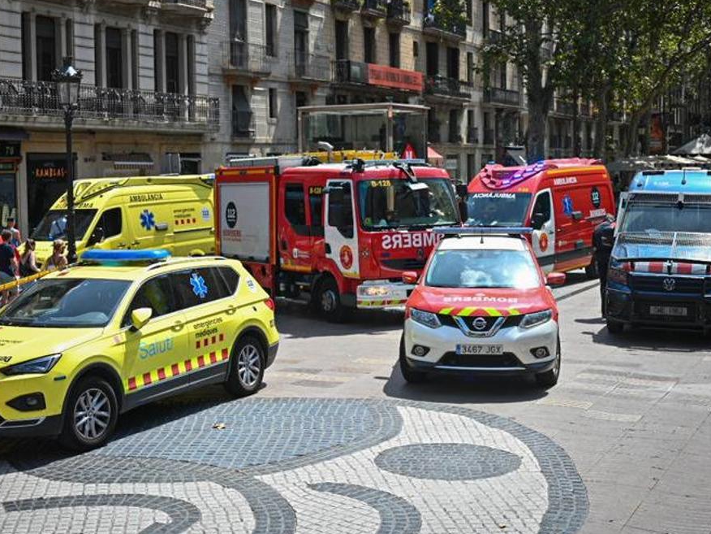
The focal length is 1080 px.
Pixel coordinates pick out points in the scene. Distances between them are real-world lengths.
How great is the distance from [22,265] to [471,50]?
44.5m

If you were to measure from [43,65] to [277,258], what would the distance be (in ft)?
51.5

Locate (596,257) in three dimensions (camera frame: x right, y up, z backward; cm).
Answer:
(430, 17, -1937)

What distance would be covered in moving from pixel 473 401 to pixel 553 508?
3853mm

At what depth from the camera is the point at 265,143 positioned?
42220mm

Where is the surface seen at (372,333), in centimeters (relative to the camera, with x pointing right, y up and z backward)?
(27, -110, -1790)

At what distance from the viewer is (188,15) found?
37.1 m

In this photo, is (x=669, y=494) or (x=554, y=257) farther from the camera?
(x=554, y=257)

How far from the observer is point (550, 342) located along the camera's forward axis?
1238cm

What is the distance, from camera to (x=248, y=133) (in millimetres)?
40991

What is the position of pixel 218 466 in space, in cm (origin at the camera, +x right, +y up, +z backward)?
(-120, -175, -950)

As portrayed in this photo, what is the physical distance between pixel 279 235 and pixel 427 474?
11.3m

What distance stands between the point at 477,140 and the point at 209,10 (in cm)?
2707

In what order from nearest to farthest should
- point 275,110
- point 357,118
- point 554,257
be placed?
point 554,257
point 357,118
point 275,110

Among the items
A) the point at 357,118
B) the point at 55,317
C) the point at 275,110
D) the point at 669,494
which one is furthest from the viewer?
the point at 275,110

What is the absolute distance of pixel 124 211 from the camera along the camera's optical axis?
22.8 metres

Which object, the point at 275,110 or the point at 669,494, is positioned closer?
the point at 669,494

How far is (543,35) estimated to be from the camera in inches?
1650

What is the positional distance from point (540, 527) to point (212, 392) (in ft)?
18.9

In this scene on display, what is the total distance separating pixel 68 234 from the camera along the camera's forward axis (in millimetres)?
20906

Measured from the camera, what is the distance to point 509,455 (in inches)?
384

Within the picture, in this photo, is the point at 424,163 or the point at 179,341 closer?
the point at 179,341

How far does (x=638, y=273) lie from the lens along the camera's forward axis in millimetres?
15887
